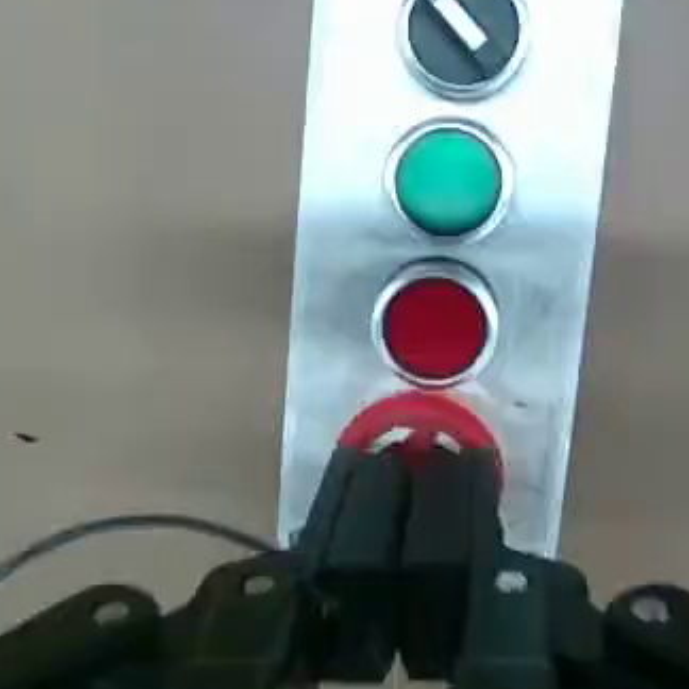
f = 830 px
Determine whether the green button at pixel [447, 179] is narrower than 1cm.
No.
